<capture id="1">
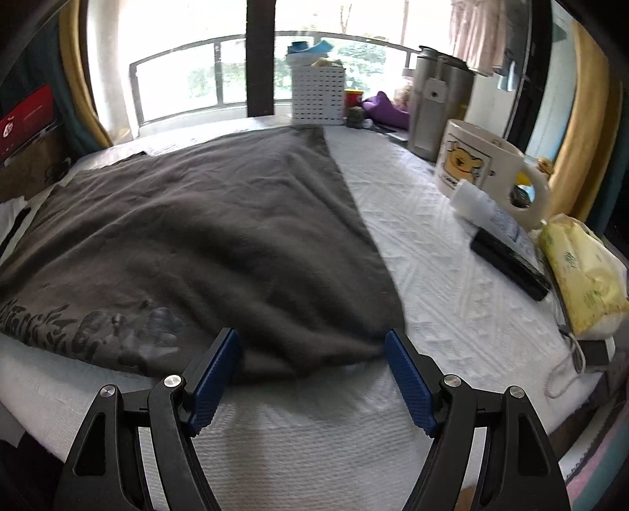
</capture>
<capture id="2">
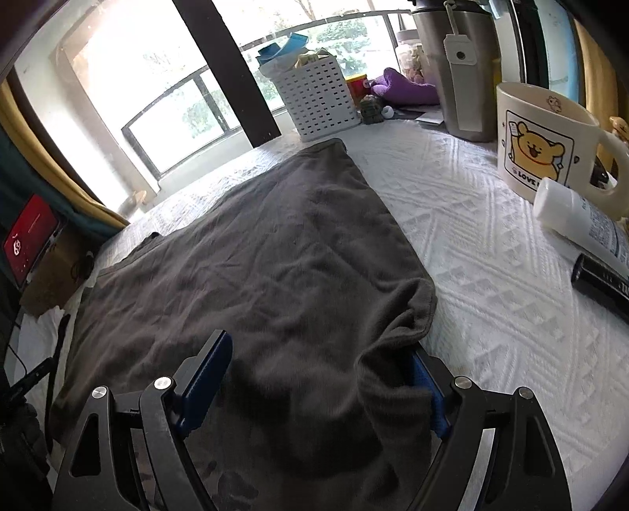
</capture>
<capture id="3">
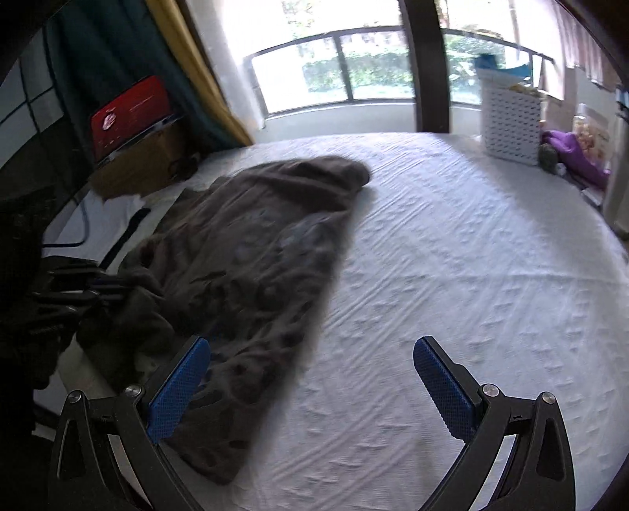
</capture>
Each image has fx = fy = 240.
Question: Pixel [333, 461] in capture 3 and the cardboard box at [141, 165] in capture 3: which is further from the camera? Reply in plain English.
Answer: The more distant is the cardboard box at [141, 165] in capture 3.

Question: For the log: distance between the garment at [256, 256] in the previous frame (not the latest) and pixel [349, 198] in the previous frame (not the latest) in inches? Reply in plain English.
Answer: It comes to 3.2 inches.

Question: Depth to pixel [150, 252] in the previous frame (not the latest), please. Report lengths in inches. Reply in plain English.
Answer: About 10.3 inches from the camera.

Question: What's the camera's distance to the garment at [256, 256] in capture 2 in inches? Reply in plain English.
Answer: Close to 6.8 inches.

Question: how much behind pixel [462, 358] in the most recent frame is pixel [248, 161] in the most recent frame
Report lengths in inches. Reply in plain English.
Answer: 11.7 inches farther.

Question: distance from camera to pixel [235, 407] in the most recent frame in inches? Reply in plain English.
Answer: 5.1 inches.

